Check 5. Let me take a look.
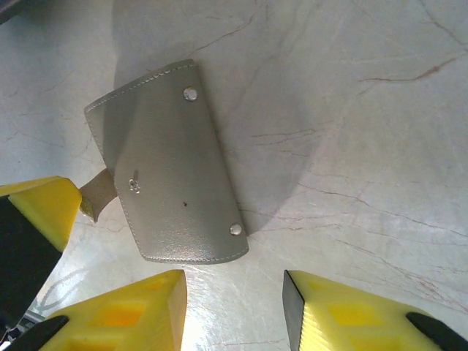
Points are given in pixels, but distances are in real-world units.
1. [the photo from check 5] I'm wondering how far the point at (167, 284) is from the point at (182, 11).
~12.4 cm
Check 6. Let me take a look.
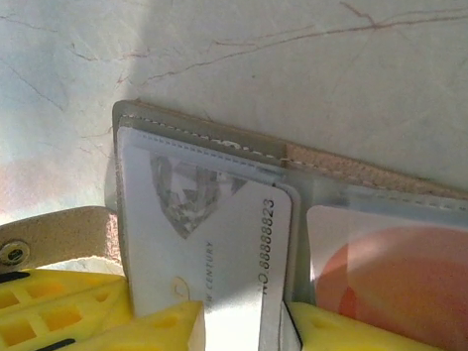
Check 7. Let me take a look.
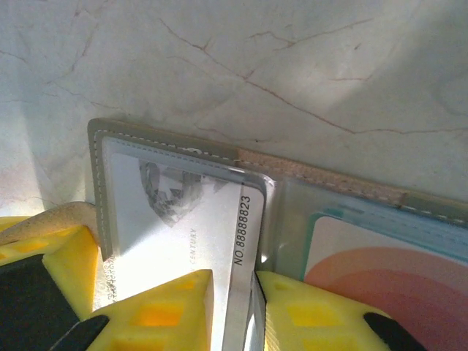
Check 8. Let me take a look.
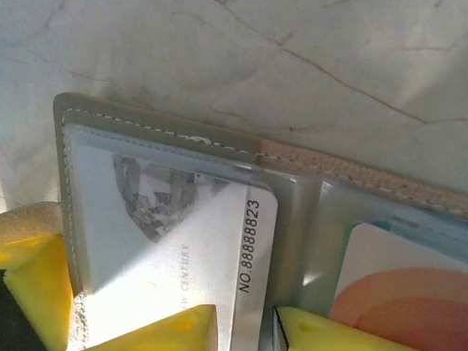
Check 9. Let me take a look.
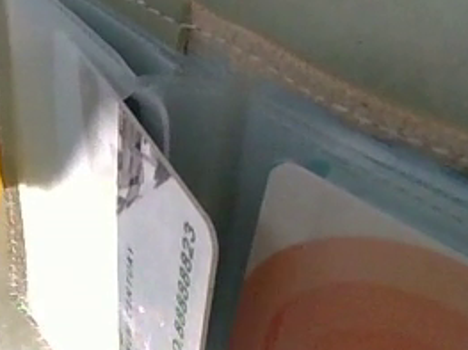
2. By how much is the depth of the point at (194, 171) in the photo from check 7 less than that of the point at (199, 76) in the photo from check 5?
5.5 cm
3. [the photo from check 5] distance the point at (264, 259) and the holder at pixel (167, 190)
~6.8 cm
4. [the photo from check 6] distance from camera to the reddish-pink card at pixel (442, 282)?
~7.2 cm
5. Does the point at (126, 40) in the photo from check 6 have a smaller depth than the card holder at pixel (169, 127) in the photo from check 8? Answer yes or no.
no
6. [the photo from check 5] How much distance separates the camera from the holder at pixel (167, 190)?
~15.3 cm
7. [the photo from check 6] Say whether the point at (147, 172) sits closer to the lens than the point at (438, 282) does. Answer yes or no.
no
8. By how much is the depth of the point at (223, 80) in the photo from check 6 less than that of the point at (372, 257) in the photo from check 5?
4.2 cm
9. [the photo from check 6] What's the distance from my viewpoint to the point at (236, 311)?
~10.6 cm
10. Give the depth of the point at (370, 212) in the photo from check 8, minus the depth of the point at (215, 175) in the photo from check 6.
-2.9 cm
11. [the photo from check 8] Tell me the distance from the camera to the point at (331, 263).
~7.8 cm
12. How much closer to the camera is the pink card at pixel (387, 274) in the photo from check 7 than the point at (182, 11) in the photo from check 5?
6.5 cm
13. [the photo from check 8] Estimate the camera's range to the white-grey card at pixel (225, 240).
~8.8 cm
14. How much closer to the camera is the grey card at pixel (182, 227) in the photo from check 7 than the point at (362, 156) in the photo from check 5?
2.3 cm
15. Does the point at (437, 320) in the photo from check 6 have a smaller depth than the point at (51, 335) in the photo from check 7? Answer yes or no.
yes
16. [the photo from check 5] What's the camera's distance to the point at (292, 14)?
~11.5 cm
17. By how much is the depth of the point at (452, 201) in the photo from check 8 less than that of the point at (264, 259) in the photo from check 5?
9.9 cm
